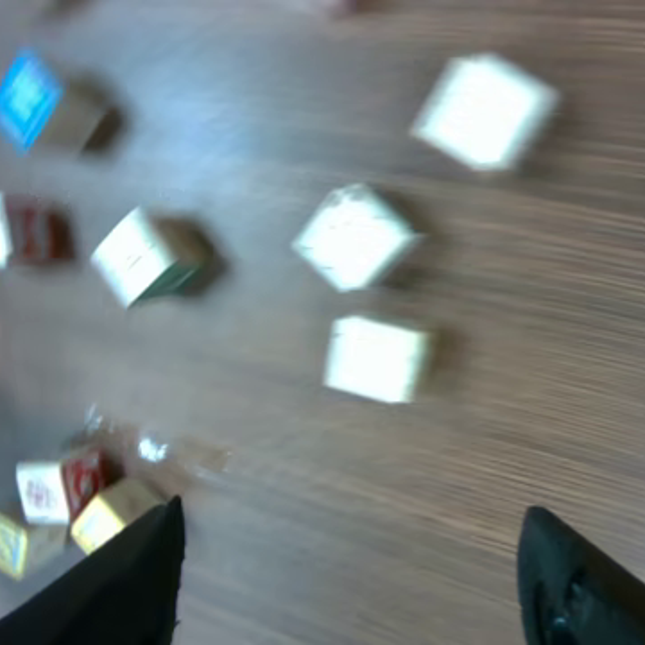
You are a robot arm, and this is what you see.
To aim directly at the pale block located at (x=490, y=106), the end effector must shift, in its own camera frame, up.
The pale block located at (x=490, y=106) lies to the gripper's right.
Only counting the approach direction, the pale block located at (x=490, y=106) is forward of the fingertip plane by 0.142 meters.
